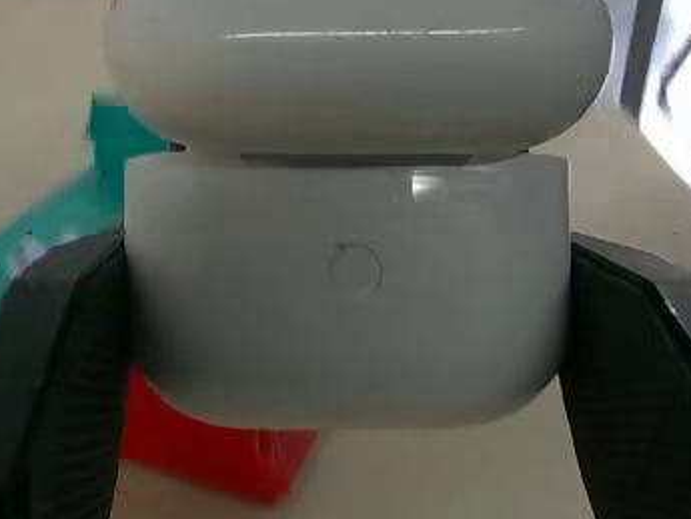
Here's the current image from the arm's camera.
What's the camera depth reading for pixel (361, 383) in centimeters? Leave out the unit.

8.7

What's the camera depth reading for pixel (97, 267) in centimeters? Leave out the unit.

8.2

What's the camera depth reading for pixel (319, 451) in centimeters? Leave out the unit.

24.0

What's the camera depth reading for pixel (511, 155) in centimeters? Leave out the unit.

8.7

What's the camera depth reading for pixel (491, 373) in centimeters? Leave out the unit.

8.7

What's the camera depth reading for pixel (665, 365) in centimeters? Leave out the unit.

7.3

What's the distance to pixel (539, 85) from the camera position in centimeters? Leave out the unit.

8.0

